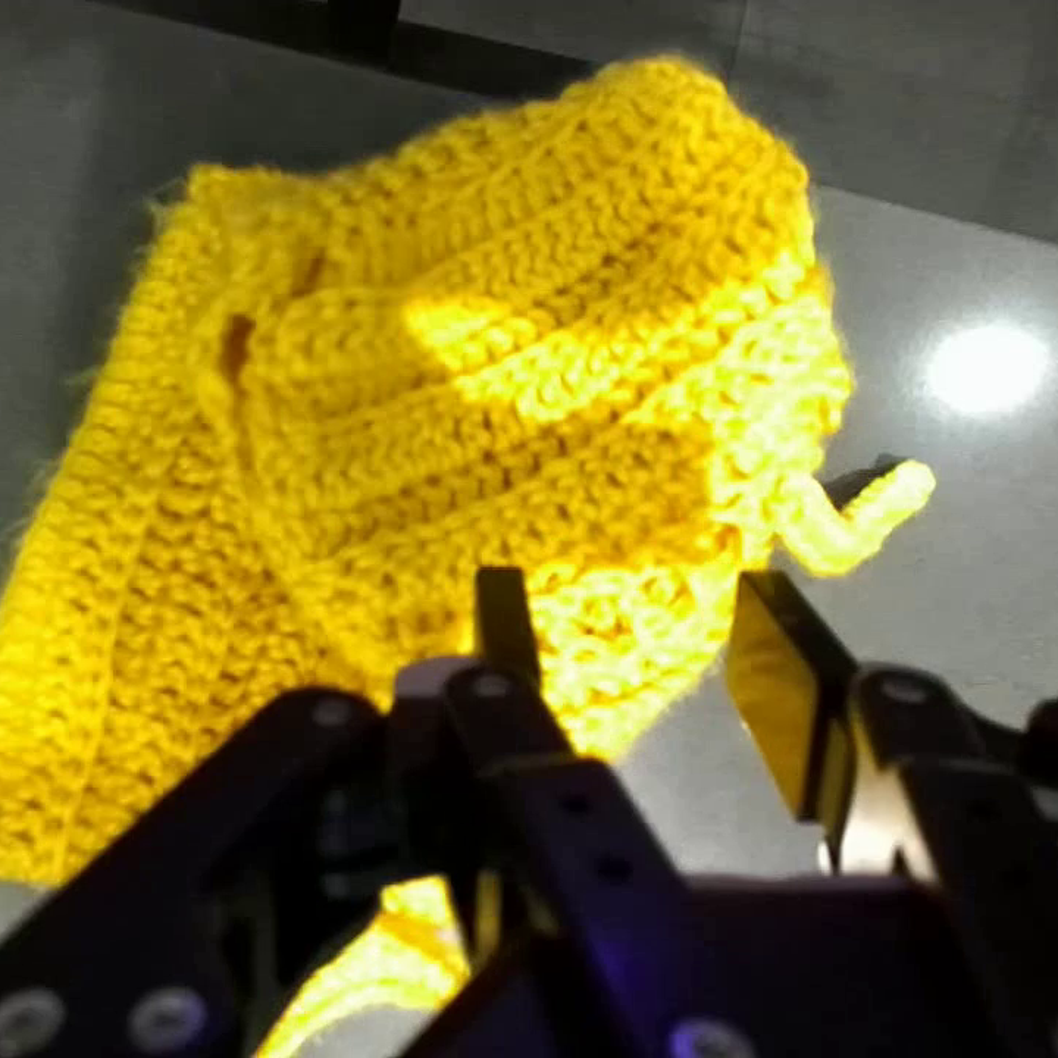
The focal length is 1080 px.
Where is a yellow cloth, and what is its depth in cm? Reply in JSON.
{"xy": [447, 441], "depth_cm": 21.5}
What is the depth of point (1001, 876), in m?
0.09
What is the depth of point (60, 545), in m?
0.23
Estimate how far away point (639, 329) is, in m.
0.22
